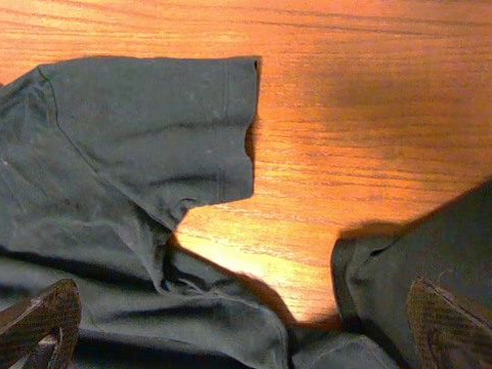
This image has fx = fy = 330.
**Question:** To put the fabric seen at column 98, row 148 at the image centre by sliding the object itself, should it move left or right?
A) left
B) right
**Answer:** B

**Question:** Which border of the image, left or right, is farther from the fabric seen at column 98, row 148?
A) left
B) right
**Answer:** B

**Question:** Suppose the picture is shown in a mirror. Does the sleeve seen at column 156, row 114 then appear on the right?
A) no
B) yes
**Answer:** B

